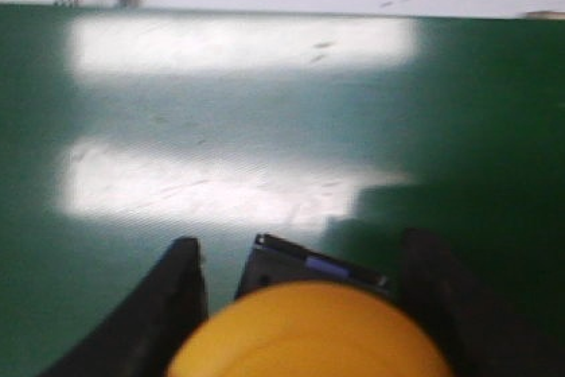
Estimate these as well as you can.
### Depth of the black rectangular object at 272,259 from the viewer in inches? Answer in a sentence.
I'd say 4.9 inches.

